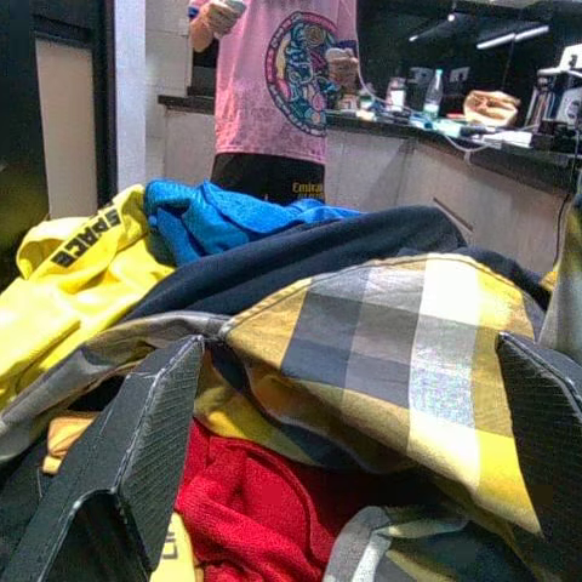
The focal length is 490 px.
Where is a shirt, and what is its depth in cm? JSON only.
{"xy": [274, 85], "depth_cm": 120.6}
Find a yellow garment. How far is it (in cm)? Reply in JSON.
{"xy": [75, 285], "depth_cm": 36.7}
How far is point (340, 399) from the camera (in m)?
0.230
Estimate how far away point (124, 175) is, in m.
1.064
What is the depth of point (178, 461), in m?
0.091
